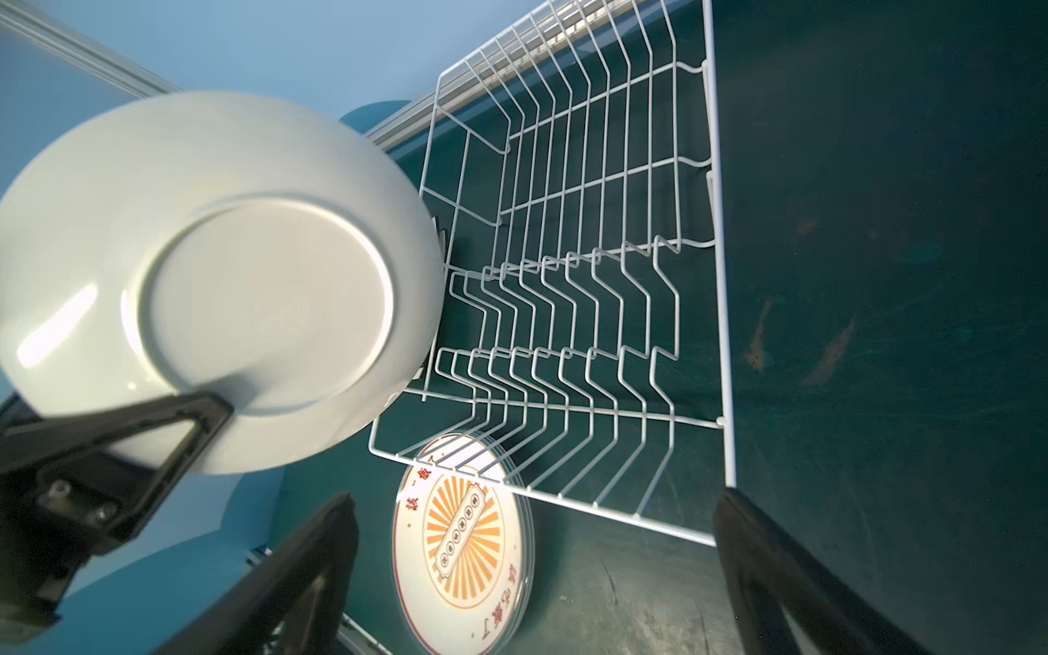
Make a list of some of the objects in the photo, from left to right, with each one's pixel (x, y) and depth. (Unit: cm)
- white orange patterned plate: [463, 549], 38.9 cm
- white wire dish rack: [570, 174], 44.1 cm

